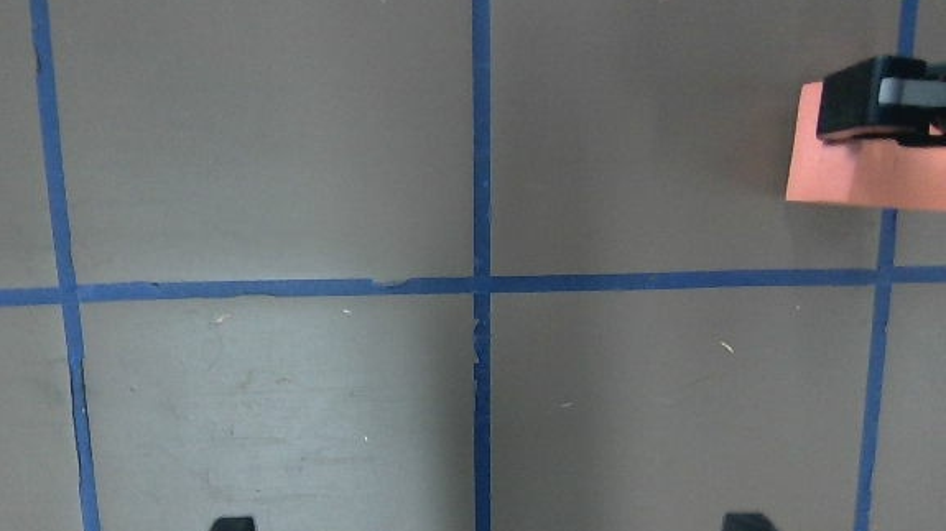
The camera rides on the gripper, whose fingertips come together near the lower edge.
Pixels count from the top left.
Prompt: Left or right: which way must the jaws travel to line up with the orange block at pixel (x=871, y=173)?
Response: right

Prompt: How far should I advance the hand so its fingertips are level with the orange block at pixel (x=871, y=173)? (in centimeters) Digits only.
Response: 23.8

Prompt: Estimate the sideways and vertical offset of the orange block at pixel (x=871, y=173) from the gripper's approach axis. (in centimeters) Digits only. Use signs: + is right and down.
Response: (19.6, -7.5)

